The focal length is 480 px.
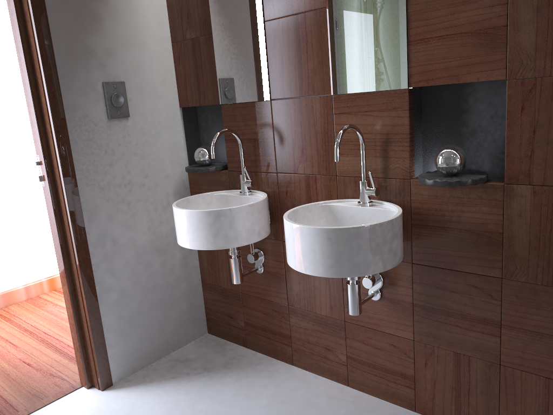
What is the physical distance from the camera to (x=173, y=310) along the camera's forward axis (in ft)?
8.35

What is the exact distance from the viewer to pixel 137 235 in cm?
234

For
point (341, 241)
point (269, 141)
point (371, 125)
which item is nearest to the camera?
point (341, 241)

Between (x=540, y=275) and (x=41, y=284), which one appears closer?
(x=540, y=275)

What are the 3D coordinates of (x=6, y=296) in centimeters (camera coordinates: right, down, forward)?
(-190, 63, 338)

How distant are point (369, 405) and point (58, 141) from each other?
171cm

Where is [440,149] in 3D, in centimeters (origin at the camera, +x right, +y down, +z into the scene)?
(55, -19, 159)

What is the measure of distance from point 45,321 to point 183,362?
1193 mm

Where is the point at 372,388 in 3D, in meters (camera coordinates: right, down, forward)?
(0.41, 0.77, 2.04)

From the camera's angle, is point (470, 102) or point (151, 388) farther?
point (151, 388)

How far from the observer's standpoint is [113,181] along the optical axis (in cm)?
222

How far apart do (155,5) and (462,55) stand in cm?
150

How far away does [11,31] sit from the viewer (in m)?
3.29

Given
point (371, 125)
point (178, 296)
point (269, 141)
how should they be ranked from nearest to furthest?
point (371, 125) < point (269, 141) < point (178, 296)

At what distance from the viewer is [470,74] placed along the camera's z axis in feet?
4.95

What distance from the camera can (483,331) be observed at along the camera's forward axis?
1.67 metres

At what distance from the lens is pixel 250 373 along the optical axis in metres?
2.31

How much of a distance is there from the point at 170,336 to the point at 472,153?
5.76ft

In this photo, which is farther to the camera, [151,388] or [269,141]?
[151,388]

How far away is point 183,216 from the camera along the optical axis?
1.96 m

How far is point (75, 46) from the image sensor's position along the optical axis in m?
2.04

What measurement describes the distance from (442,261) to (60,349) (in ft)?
7.04

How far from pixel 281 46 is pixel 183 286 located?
1.36m
